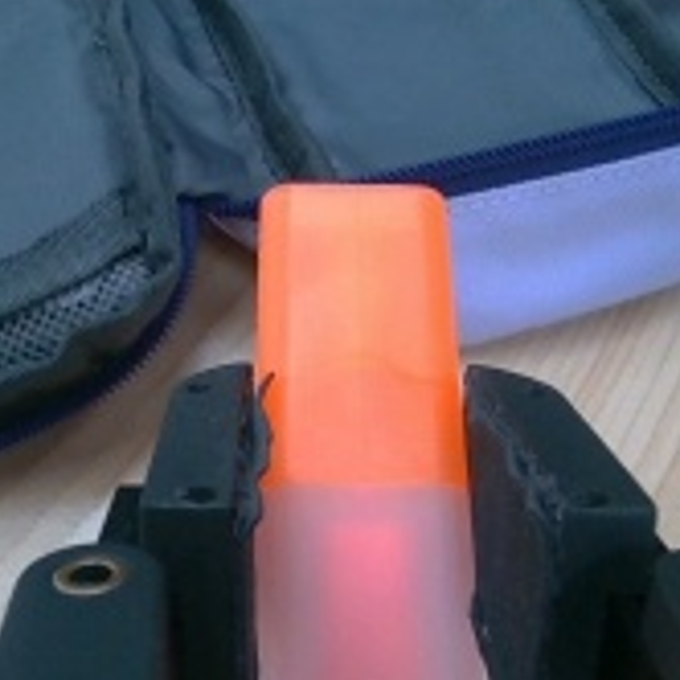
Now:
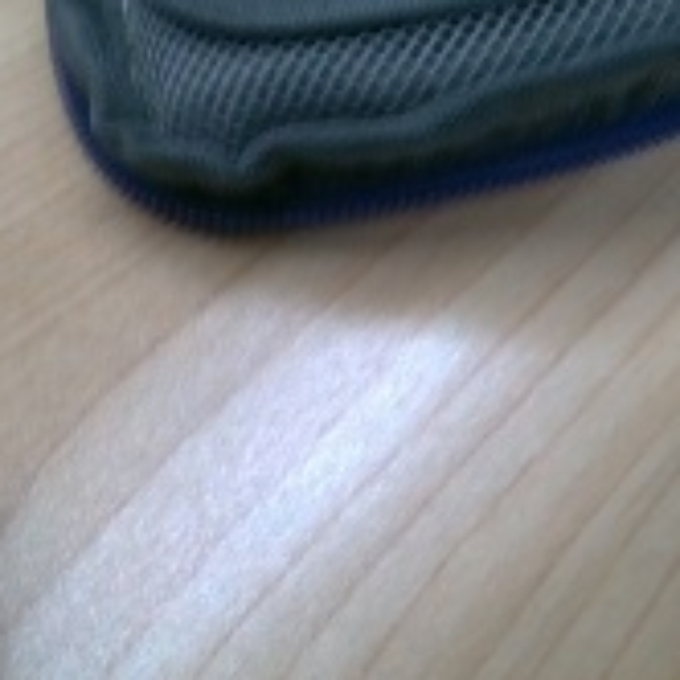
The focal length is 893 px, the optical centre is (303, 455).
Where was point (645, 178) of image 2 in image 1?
[114, 420]
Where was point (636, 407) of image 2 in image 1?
hidden
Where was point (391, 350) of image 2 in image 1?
out of view
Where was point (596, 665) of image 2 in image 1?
out of view
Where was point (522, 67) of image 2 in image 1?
out of view
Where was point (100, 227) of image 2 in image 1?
out of view
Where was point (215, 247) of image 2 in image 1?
out of view
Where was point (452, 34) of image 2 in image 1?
out of view
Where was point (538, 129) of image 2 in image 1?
out of view
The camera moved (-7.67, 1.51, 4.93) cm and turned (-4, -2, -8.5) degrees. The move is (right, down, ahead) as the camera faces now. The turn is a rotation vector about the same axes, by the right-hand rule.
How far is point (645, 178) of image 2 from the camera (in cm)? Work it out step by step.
Same point in image 1: (114, 420)
Lens distortion: small
With the camera's turn undone = (114, 420) rotated by (4, 2, 8.5) degrees = (157, 333)
Disparity in x = 157 - 645 = -488 px
Pixels from centre = 157 - 303 = -146 px
Depth = (focal length * move right - pixels from centre * move ahead) / disparity = (893 * (-7.67) - (-146) * 4.93) / (-488) = (-6849.31 - (-719.78)) / (-488) = -6129.53 / (-488) = 12.6 cm
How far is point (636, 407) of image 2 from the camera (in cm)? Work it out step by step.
Same point in image 1: hidden, so can't triangulate
Estimated depth: about 11.0 cm
